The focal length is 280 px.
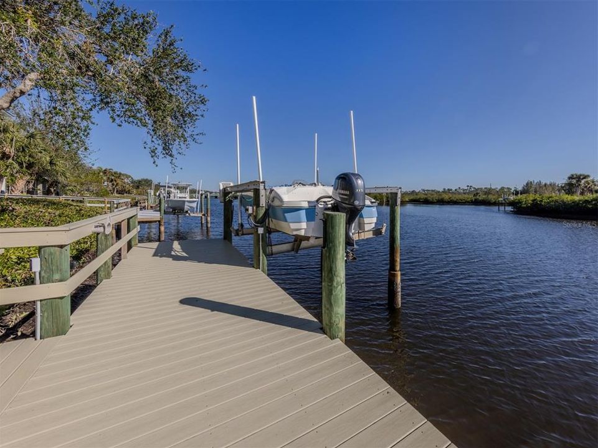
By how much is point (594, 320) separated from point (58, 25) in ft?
44.9

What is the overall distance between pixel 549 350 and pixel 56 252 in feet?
23.1

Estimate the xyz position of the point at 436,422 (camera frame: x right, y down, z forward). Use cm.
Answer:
(153, 220, 310)

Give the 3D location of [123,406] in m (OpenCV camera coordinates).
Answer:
(-1.22, 1.26, 1.93)

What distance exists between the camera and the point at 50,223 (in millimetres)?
7113

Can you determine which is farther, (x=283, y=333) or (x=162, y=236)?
(x=162, y=236)

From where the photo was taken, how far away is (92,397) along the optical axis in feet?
6.53

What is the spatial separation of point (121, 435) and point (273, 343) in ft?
4.64

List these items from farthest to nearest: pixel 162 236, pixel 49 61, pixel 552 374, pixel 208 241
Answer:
pixel 162 236
pixel 208 241
pixel 49 61
pixel 552 374

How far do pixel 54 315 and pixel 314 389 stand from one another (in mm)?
2610

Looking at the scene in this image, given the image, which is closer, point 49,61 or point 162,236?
point 49,61

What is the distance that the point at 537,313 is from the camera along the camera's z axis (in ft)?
20.2

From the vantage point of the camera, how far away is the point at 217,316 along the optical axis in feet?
11.4

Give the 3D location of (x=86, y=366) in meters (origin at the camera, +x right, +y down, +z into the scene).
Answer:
(-1.80, 1.20, 2.36)

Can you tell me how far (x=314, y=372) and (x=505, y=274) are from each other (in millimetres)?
9591

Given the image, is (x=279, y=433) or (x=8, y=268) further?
(x=8, y=268)

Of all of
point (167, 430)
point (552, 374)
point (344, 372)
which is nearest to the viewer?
point (167, 430)

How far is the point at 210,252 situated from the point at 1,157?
946 centimetres

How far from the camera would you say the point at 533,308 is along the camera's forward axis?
6445 mm

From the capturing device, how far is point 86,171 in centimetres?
3181

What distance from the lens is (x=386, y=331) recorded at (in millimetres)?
5202

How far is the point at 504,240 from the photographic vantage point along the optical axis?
16.9 m

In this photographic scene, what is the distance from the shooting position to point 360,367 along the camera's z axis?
248 cm
